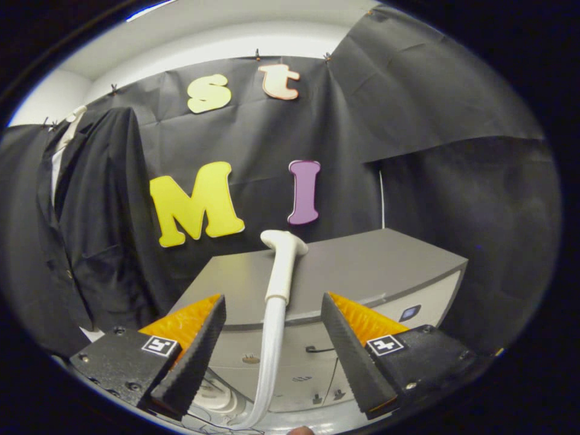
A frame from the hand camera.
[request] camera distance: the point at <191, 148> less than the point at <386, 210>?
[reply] yes
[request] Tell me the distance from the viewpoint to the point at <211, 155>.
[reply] Somewhere near 0.666 meters.
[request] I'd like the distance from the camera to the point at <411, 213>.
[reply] The depth is 0.623 meters.
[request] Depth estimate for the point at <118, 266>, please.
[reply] That's 0.234 meters.
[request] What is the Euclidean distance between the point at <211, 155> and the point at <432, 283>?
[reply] That's roughly 0.795 meters.
